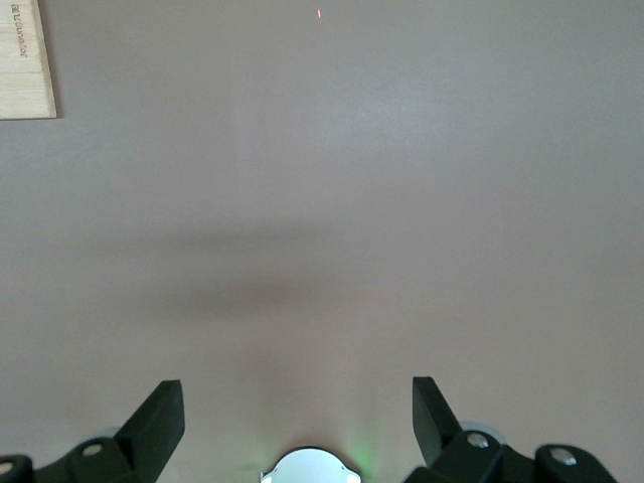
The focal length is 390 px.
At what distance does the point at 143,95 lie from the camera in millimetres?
592

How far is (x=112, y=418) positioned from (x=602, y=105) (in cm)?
98.5

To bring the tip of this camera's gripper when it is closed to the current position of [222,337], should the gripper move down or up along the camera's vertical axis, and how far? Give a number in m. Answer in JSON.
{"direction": "down", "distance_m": 0.105}

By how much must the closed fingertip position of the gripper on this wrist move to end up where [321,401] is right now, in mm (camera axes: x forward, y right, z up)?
(539, 5, -228)

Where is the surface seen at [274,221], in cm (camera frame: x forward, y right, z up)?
(63.2, -8.2, 3.4)

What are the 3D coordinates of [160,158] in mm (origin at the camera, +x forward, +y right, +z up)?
(613, -259, 134)

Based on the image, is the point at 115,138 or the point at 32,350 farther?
the point at 32,350

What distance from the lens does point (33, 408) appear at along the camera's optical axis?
0.711m

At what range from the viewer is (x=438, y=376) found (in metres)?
0.688

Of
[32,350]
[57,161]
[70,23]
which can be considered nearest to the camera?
[70,23]

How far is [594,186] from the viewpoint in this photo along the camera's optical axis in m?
0.614

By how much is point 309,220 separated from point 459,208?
9.51 inches

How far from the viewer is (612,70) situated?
577mm

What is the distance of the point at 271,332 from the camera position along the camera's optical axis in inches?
26.54

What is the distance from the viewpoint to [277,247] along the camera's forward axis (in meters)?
0.641

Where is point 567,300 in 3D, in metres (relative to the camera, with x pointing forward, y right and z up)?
(0.655, 0.411, -0.097)

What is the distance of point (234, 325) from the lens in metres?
0.672

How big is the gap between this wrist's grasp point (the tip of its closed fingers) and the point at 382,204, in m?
0.488

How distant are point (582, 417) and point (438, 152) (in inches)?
21.71

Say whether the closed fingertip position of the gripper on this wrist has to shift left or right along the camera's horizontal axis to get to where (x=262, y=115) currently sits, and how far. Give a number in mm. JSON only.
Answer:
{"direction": "left", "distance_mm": 85}

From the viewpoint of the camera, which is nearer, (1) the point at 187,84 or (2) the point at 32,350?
(1) the point at 187,84

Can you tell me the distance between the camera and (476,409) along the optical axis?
701mm

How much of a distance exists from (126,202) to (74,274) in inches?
6.23

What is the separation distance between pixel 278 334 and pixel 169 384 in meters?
0.544

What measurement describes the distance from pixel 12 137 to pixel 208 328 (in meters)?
0.433

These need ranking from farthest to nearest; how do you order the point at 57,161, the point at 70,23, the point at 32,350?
1. the point at 32,350
2. the point at 57,161
3. the point at 70,23

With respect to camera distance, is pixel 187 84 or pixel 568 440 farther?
pixel 568 440
